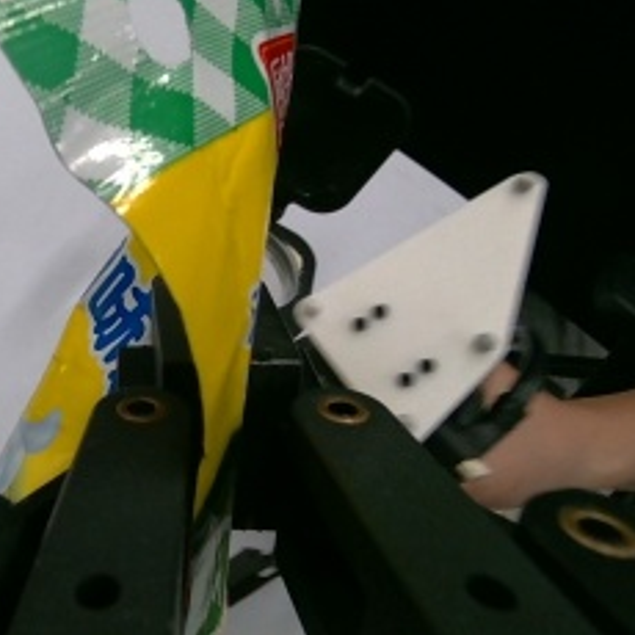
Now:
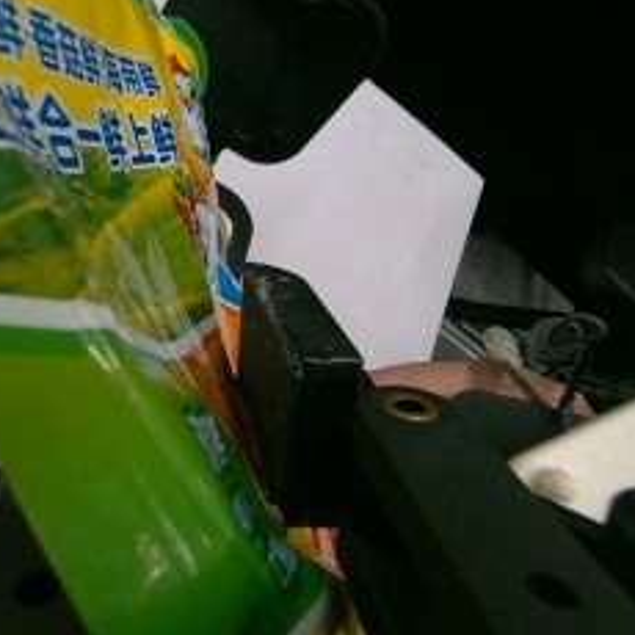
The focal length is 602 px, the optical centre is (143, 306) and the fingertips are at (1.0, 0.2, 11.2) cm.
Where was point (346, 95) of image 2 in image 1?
[381, 161]
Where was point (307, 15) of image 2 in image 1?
[353, 103]
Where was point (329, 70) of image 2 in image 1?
[368, 144]
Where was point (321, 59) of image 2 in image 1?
[362, 135]
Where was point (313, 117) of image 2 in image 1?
[357, 178]
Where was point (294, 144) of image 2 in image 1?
[343, 199]
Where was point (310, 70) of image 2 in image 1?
[354, 144]
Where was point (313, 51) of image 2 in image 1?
[357, 130]
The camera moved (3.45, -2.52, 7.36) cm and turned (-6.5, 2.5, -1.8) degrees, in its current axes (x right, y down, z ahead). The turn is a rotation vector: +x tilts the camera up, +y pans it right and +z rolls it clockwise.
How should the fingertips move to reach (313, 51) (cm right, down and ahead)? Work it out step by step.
Match in image 1: (357, 130)
Lens distortion: small
Without the rotation = (357, 130) rotated by (6.5, -2.5, 1.8) degrees = (342, 63)
Disparity in x = 342 − 313 = 29 px
Pixels from centre = 342 − 143 = 199 px
Depth = (focal length × move right − pixels from centre × move ahead) ÷ disparity = (602 × 3.45 − 199 × 7.36) ÷ 29 = (2076.9 − 1464.64) ÷ 29 = 612.26 ÷ 29 = 21.1 cm
Right of the camera = (x − centre x) × depth ÷ focal length = (313 − 143) × 21.1 ÷ 602 = 6.0 cm
Down from the camera = (y − centre y) × depth ÷ focal length = (51 − 306) × 21.1 ÷ 602 = -8.9 cm
Offset = (right, down, depth) − fingertips = (6.0, -8.9, 21.1) − (1.0, 0.2, 11.2) = (5.0, -9.1, 9.9) cm
Between the fingers? no
